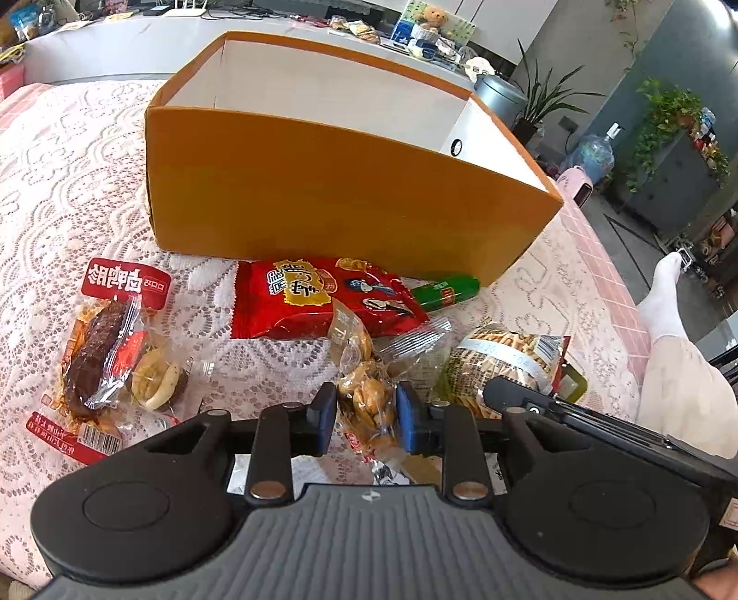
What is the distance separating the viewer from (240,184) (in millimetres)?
183

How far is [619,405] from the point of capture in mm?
301

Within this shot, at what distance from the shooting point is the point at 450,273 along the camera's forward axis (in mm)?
289

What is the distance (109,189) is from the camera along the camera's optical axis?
227 millimetres

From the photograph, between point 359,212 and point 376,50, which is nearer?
point 359,212

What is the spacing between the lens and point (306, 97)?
0.32 m

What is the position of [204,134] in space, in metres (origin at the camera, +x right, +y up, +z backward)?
(-0.088, 0.092, -0.150)

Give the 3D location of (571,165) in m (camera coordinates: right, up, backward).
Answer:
(1.399, 0.994, -1.960)

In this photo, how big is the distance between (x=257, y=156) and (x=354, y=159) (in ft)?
0.18

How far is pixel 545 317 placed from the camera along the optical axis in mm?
332

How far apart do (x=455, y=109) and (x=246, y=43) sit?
0.25 meters

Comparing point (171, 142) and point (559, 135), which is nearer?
point (171, 142)

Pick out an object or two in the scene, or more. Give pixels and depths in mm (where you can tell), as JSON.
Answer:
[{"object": "green sausage stick", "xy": [445, 291], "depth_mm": 263}, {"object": "pale ring snack", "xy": [155, 379]}, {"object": "white sock", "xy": [664, 305], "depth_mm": 427}, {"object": "open orange box", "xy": [323, 194], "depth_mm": 200}, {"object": "red puffed bag", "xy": [323, 296], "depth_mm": 209}]

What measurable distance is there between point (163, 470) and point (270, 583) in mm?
36

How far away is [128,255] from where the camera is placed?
0.21 m

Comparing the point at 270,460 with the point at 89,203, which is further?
the point at 89,203

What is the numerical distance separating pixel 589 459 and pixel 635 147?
2912mm

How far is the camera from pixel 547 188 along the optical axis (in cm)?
24.6
